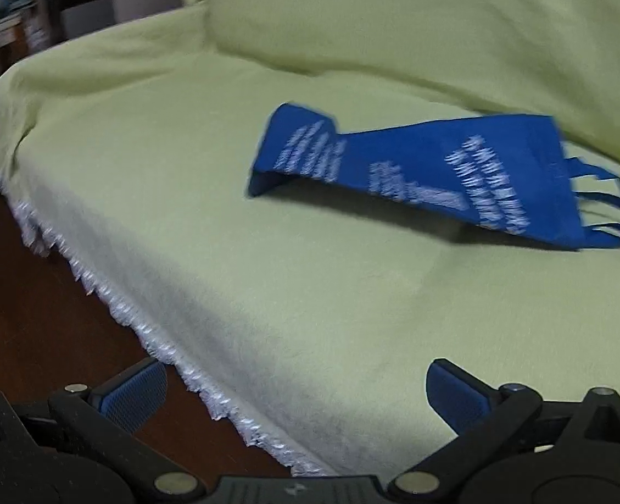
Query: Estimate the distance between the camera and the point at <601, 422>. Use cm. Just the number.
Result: 7.5
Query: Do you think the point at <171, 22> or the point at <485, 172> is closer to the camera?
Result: point at <485, 172>
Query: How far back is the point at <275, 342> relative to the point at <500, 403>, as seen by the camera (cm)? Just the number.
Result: 22.8
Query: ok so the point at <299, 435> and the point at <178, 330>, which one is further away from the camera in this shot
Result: point at <178, 330>
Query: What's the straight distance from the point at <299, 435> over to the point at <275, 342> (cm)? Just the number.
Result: 8.0
